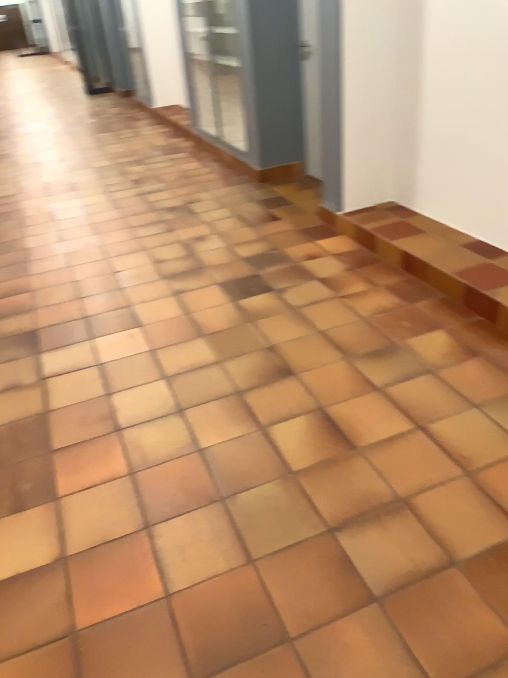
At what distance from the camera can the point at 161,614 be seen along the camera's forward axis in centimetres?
148

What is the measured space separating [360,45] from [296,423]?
2.33 meters

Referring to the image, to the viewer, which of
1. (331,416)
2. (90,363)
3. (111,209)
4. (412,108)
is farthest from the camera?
(111,209)

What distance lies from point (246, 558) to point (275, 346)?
3.69ft

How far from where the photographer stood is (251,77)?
14.5ft

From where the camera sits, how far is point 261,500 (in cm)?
179

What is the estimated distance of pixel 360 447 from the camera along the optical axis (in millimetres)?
1957

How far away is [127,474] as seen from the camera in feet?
6.38

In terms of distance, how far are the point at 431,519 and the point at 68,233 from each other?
338 centimetres

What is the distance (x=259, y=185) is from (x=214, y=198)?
1.42ft

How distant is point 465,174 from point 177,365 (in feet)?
6.16

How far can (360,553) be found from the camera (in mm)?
1585

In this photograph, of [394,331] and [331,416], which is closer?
[331,416]

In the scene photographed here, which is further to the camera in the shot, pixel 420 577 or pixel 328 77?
pixel 328 77

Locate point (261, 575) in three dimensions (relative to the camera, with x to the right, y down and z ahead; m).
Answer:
(0.03, 0.67, 1.56)

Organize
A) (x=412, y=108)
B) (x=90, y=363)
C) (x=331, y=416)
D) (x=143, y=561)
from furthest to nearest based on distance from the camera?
1. (x=412, y=108)
2. (x=90, y=363)
3. (x=331, y=416)
4. (x=143, y=561)

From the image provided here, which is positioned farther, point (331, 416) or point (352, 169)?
point (352, 169)

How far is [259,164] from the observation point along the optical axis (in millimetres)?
4824

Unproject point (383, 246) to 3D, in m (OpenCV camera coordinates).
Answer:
(0.76, -0.50, 3.29)

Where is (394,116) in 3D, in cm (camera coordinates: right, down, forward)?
(88, -134, 350)

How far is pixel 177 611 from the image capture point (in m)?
1.48

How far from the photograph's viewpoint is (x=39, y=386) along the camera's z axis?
245 cm

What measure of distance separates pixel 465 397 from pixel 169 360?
4.13ft
